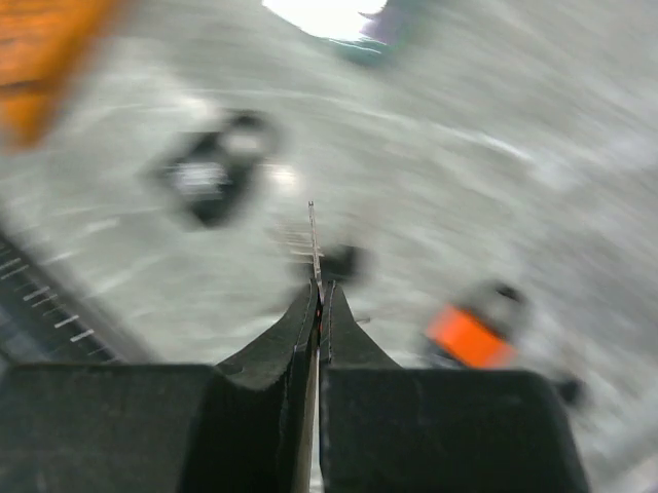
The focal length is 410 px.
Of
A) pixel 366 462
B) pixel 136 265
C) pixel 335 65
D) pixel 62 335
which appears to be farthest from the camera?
pixel 62 335

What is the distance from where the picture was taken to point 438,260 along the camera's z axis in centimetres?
27.6

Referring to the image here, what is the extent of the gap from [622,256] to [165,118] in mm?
332

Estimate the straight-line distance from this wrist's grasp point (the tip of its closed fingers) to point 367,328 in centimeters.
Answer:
16.1

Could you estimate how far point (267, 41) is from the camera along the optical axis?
27.7 centimetres

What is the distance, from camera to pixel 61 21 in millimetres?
287

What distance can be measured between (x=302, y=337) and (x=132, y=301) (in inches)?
12.73

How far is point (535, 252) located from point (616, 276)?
1.93 inches

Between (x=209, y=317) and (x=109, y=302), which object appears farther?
(x=109, y=302)

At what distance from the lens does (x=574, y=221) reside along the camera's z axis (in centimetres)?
24.6

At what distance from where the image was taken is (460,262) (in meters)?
0.272

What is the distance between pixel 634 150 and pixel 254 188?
9.64 inches

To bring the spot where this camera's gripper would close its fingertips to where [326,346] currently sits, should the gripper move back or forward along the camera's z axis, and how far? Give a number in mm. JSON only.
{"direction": "back", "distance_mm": 62}

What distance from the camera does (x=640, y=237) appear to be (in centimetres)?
23.8

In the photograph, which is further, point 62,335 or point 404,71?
point 62,335

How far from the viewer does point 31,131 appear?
1.070 ft

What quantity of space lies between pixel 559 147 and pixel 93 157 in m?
0.356

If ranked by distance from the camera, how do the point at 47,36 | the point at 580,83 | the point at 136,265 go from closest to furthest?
the point at 580,83
the point at 47,36
the point at 136,265

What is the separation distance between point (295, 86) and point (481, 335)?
0.681 feet

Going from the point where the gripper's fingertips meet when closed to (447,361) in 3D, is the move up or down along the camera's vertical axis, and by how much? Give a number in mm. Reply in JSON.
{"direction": "down", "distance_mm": 59}

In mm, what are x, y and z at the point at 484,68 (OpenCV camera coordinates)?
(90, -107, 243)

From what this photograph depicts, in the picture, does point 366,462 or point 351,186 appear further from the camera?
point 351,186

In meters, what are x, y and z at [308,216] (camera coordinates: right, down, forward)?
(-0.020, -0.021, 0.296)

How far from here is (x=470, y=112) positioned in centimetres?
25.0

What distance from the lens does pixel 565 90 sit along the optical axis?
0.233 m

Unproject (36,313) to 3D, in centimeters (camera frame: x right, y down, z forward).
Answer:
(-29.9, 6.9, 39.8)

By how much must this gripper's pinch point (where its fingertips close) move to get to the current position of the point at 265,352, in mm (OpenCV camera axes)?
(-9, 4, -65)
